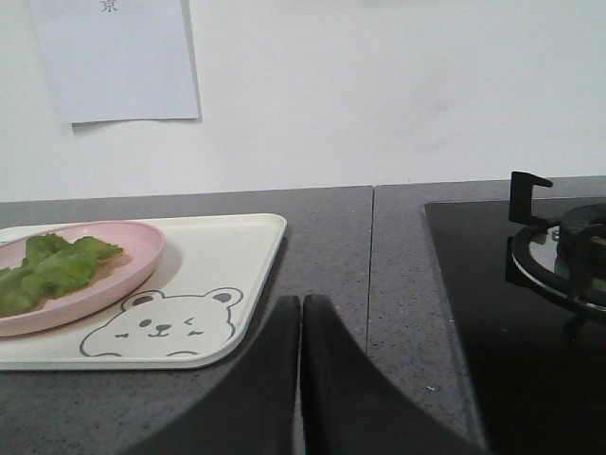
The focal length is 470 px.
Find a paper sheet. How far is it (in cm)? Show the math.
Location: (117, 57)
Endpoints: (45, 63), (193, 55)
Size in pixels = √((193 - 45)² + (63 - 55)²) = 148 px
True size ≈ 21.8 cm
Depth = focal length × true size / size in pixels = 470 × 21.8 / 148 = 69.2 cm
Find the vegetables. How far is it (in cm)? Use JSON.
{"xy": [53, 269], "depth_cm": 42.8}
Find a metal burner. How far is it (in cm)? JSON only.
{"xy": [564, 251], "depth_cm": 38.8}
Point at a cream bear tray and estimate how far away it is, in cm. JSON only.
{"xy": [233, 251], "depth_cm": 48.8}
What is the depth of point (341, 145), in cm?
66.7
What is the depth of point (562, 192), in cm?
58.1
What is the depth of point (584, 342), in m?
0.301
